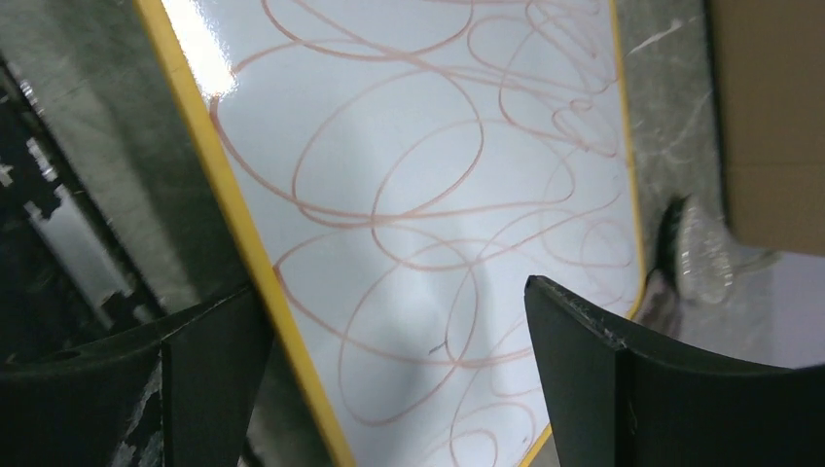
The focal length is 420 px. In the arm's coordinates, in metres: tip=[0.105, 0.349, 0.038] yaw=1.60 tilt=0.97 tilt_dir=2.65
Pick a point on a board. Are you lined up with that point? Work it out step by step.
Board: pixel (408, 125)
Spot straight below the gripper: (368, 274)
Gap right in the picture ≈ 0.020 m
Gap up in the picture ≈ 0.060 m
Picture right, in the arm's axes = (cos(yaw), sin(yaw)) = (cos(1.60), sin(1.60)) = (-0.029, 1.000)
Picture up, in the arm's axes = (-sin(yaw), cos(yaw)) = (-1.000, -0.029)
Move = gap right · picture right + gap up · picture up = 0.020 · (-0.029, 1.000) + 0.060 · (-1.000, -0.029) = (-0.061, 0.018) m
New position = tip + move = (0.105, 0.349) + (-0.061, 0.018) = (0.044, 0.367) m
Length of the move = √((-0.061)² + 0.018²) = 0.064 m
Lined up (within 0.02 m)? 0.064 ≥ 0.02, so no
